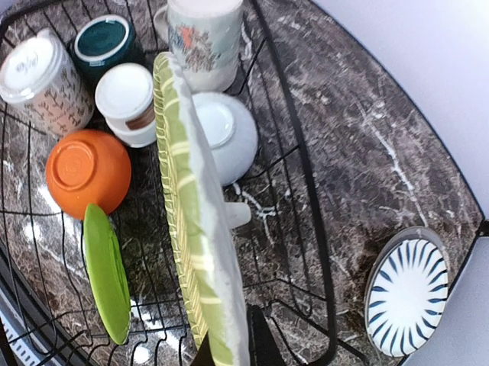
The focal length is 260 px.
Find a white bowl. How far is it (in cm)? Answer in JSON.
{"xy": [226, 120], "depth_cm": 26.4}
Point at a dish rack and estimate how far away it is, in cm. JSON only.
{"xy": [283, 247], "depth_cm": 34.4}
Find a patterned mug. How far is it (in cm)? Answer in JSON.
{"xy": [201, 30], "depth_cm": 21.6}
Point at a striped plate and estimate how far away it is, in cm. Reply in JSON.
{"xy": [406, 295], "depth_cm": 34.0}
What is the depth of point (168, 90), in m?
0.068
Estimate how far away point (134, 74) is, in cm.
24.1
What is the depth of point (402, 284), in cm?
34.2
